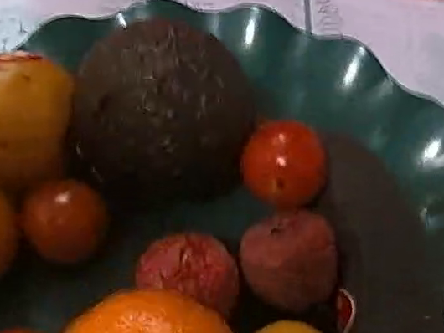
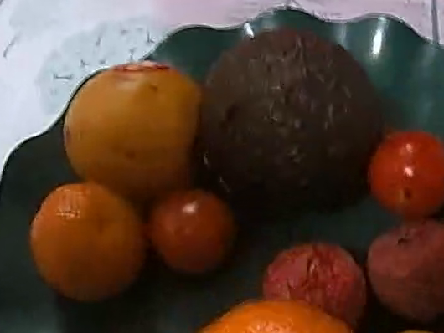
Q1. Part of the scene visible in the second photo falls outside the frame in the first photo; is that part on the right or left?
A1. left

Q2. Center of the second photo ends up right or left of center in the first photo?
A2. left

